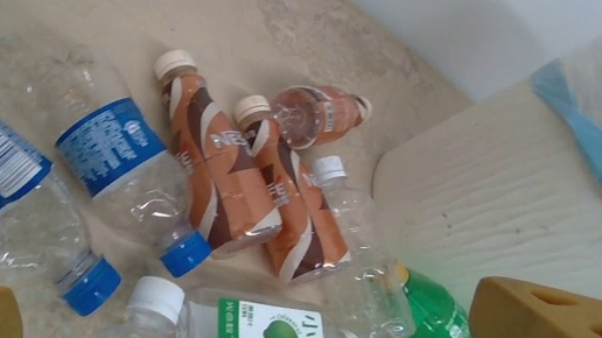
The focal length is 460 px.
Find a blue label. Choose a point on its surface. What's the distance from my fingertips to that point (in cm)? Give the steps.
Where the fingertips would meet: pixel (240, 301), depth ~ 9.4 cm
Blue label: pixel (113, 139), depth ~ 26.9 cm
Forward = object depth - fingertip depth = 26.9 - 9.4 = 17.5 cm
Right of the fingertips ~ -7.4 cm
Down from the fingertips ~ -3.2 cm
Total distance = sqrt(forward**2 + right**2 + down**2) = sqrt(17.5**2 + (-7.4)**2 + (-3.2)**2) = 19.3 cm
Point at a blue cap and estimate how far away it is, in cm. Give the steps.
Location: (97, 284)
Edge pixels: (81, 276), (106, 301)
Size in the image = sqrt((106 - 81)**2 + (301 - 276)**2) = 35 px
True size ~ 2.0 cm
Depth = focal length * true size / size in the image = 460 * 2.0 / 35 = 26.3 cm
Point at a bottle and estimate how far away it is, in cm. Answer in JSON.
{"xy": [235, 213], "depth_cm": 30.2}
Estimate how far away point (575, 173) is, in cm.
34.5
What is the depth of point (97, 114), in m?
0.27
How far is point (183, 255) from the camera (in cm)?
28.2
